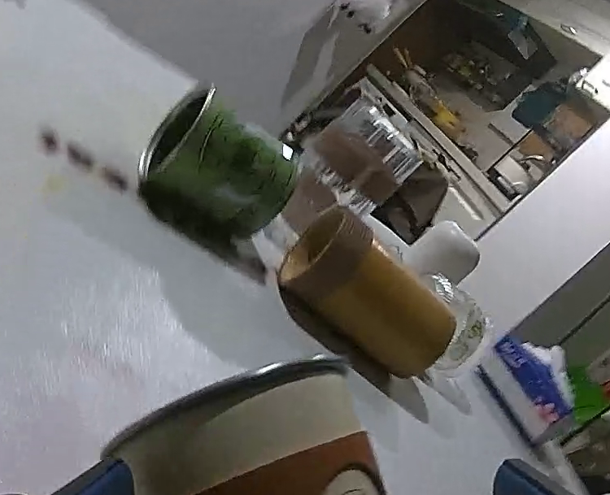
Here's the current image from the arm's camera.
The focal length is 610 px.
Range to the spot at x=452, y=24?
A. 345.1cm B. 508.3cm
A. 345.1cm
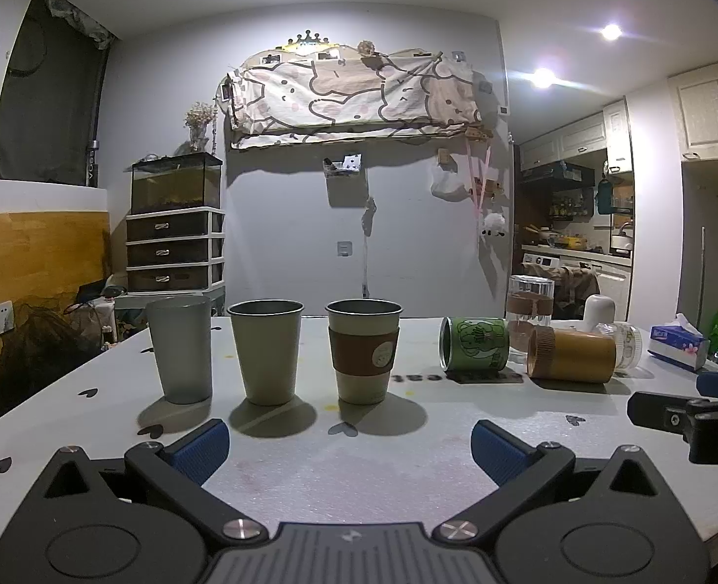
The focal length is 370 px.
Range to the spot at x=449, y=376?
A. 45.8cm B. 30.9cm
A. 45.8cm
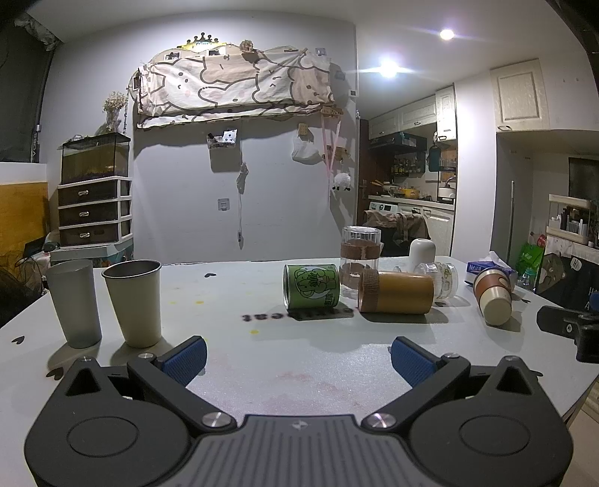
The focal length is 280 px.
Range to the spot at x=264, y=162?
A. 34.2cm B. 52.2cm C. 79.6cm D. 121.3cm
D. 121.3cm
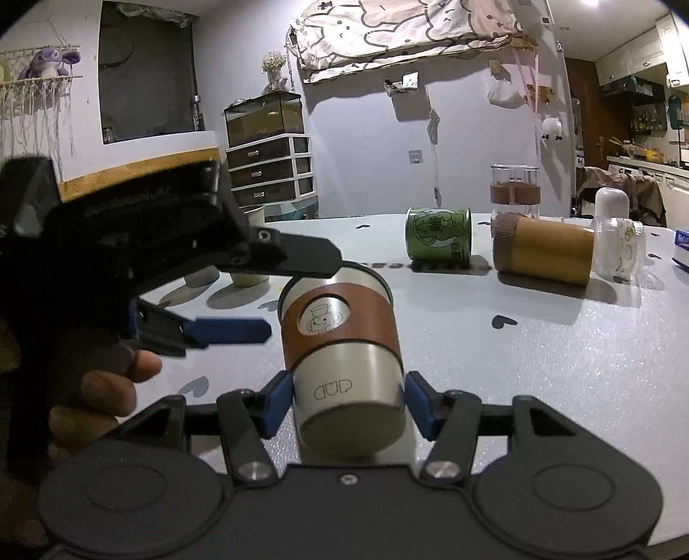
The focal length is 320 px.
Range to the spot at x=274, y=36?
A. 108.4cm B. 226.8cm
A. 108.4cm
